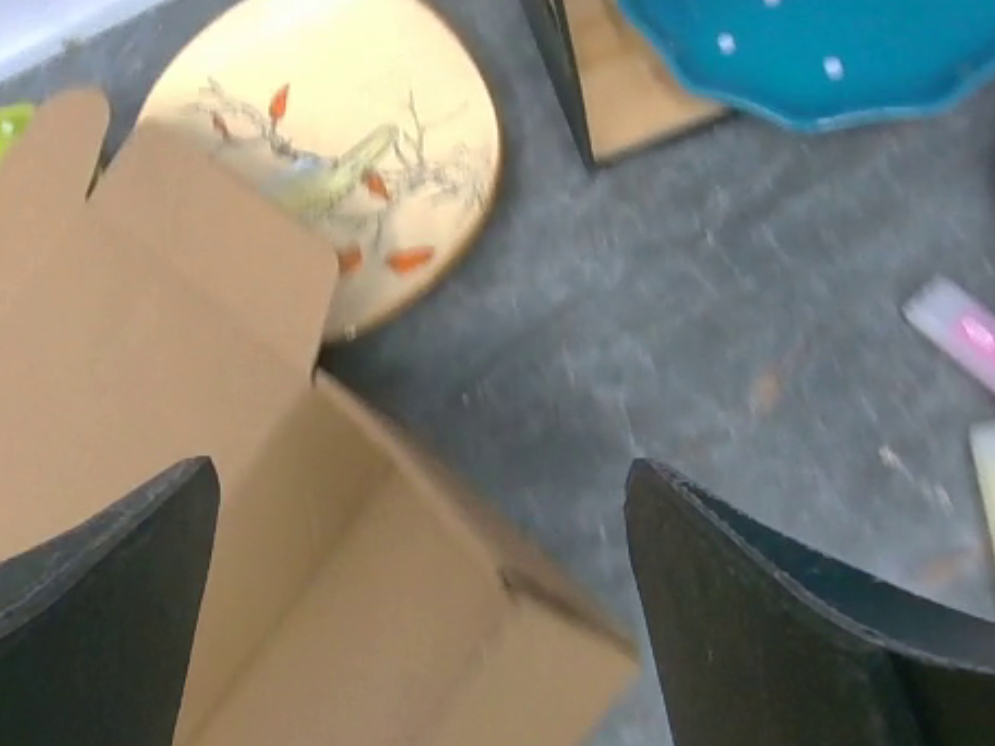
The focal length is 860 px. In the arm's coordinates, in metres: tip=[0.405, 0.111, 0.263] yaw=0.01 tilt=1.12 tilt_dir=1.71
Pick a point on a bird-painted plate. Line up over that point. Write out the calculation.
Bird-painted plate: at (330, 86)
Going straight down, the gripper lands at: (574, 535)
Gap right in the image ≈ -0.114 m
Gap up in the image ≈ 0.235 m
Image right, in the arm's axes = (cos(yaw), sin(yaw)) = (cos(0.01), sin(0.01)) = (1.000, 0.010)
Image up, in the arm's axes = (-sin(yaw), cos(yaw)) = (-0.010, 1.000)
Move = gap right × image right + gap up × image up = -0.114 × (1.000, 0.010) + 0.235 × (-0.010, 1.000) = (-0.116, 0.234) m
Target = tip + move = (0.405, 0.111) + (-0.116, 0.234) = (0.289, 0.345) m
Length of the move = √((-0.116)² + 0.234²) = 0.261 m
Already lined up (within 0.02 m)? 0.261 ≥ 0.02, so no
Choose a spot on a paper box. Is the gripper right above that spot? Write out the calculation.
Paper box: at (398, 677)
Going straight down, the gripper lands at: (574, 535)
Gap right in the image ≈ -0.083 m
Gap up in the image ≈ -0.062 m
Image right, in the arm's axes = (cos(yaw), sin(yaw)) = (cos(0.01), sin(0.01)) = (1.000, 0.010)
Image up, in the arm's axes = (-sin(yaw), cos(yaw)) = (-0.010, 1.000)
Move = gap right × image right + gap up × image up = -0.083 × (1.000, 0.010) + (-0.062) × (-0.010, 1.000) = (-0.082, -0.063) m
Target = tip + move = (0.405, 0.111) + (-0.082, -0.063) = (0.323, 0.048) m
Length of the move = √((-0.082)² + (-0.063)²) = 0.103 m
Lined up (within 0.02 m)? 0.103 ≥ 0.02, so no
